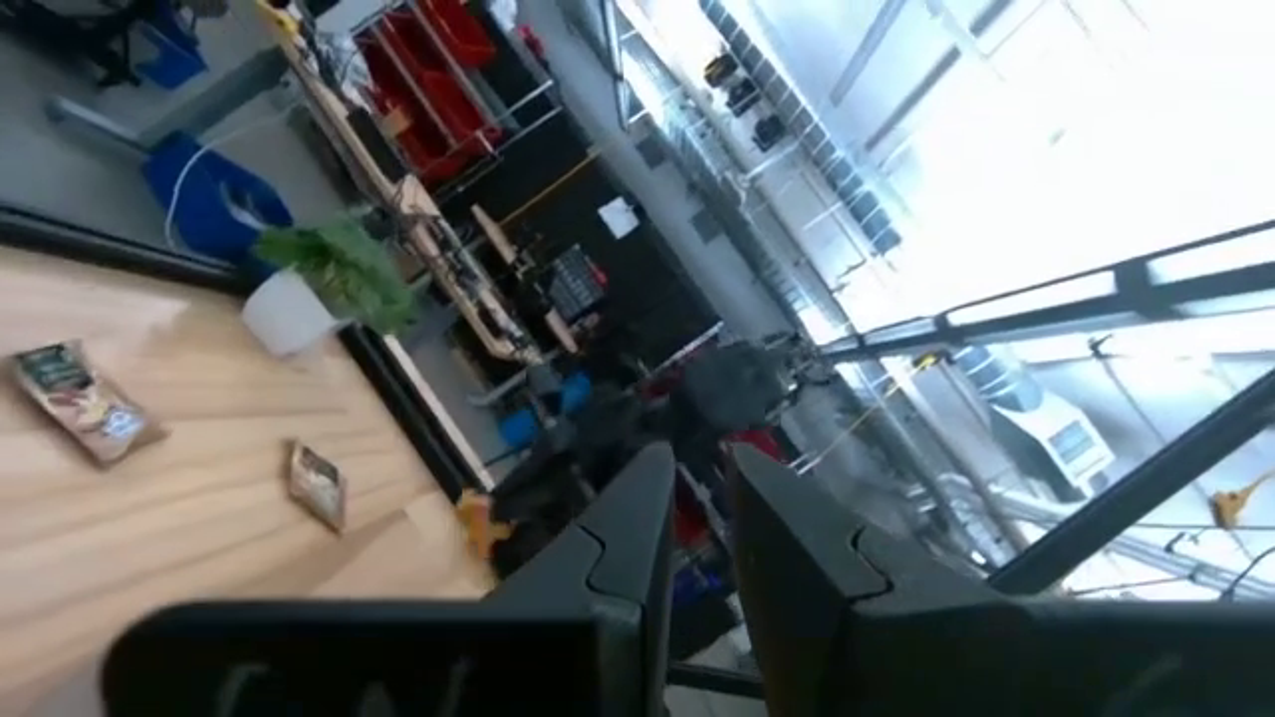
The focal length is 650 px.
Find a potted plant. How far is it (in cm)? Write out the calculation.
Position in the image: (339, 285)
Endpoints: (247, 299), (393, 267)
Size in the image = √((393 − 247)² + (299 − 267)²) = 149 px
True size ≈ 12.8 cm
Distance from the camera = focal length × true size ÷ size in the image = 650 × 12.8 ÷ 149 = 55.8 cm
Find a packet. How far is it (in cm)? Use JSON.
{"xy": [86, 401], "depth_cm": 35.7}
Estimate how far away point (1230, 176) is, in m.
1.97
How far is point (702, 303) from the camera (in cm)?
472.9
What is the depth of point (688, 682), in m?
0.73
